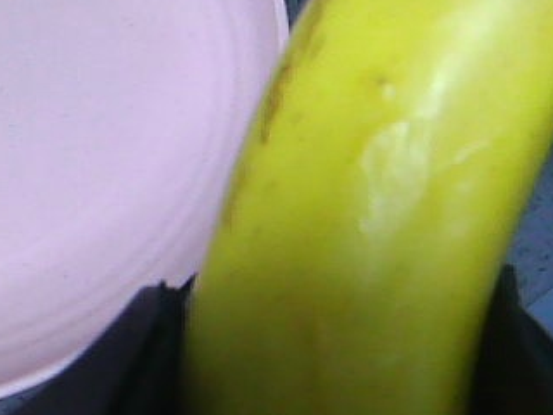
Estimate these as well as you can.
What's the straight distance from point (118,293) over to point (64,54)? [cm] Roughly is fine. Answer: 8 cm.
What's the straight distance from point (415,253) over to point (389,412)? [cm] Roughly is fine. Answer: 2 cm.
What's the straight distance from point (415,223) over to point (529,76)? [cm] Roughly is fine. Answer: 2 cm.
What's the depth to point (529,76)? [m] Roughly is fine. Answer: 0.10 m.
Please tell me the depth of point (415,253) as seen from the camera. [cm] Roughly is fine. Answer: 10 cm.
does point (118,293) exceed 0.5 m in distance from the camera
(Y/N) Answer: N.
